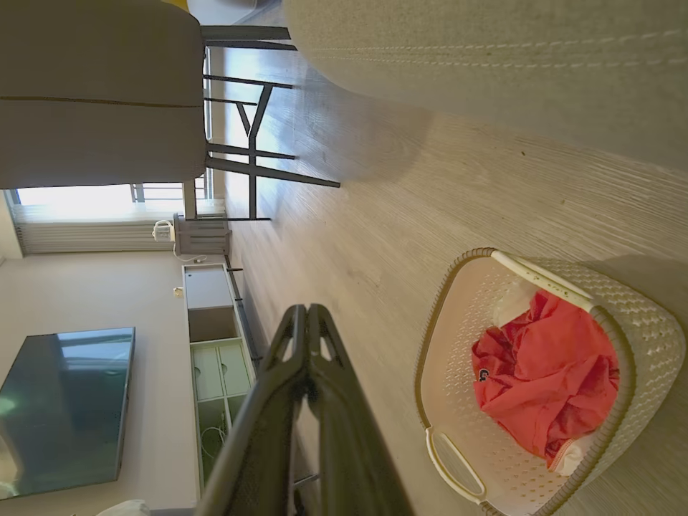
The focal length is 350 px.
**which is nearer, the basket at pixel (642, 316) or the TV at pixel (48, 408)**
basket

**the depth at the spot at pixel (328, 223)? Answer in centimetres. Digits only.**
122

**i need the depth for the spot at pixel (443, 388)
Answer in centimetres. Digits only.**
53

